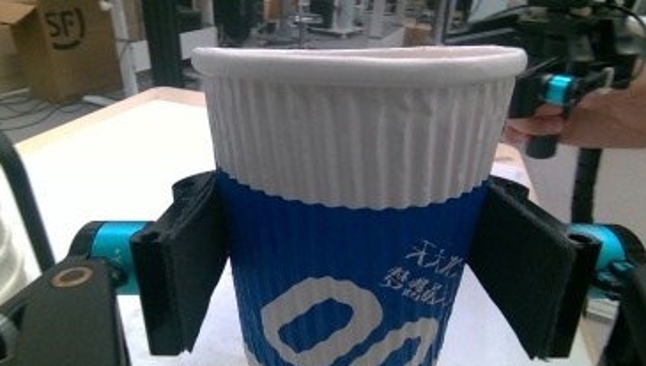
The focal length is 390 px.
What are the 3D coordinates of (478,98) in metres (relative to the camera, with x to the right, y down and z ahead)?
(0.026, -0.014, 0.065)

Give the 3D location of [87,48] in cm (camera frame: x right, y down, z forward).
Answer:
(-139.3, -79.6, 223.1)

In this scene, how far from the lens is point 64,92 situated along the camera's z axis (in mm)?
2179

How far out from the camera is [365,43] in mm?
4532

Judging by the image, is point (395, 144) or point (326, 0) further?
point (326, 0)

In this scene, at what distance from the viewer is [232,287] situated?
25.3 cm

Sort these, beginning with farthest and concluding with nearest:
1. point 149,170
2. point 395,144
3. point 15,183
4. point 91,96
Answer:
point 91,96 → point 149,170 → point 15,183 → point 395,144

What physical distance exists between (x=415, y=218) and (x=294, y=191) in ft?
0.074

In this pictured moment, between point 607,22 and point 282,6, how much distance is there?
5001 millimetres

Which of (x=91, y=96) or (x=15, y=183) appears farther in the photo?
(x=91, y=96)

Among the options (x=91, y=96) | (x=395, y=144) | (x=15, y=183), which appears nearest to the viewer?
(x=395, y=144)

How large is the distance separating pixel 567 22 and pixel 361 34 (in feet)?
16.937

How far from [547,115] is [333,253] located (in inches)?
11.39

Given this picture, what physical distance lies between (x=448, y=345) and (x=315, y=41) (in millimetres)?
4601

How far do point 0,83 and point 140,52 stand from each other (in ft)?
3.229

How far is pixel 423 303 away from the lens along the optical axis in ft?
0.267

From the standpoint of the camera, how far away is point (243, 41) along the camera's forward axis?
4140 mm

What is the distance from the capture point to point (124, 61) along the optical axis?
199.1 centimetres

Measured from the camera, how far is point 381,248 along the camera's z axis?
72 mm

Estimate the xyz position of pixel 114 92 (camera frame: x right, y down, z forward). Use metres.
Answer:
(-1.332, -0.575, 2.407)

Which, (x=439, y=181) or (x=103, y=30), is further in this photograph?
(x=103, y=30)

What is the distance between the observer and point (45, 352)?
1.87 inches

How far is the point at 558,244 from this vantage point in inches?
2.67
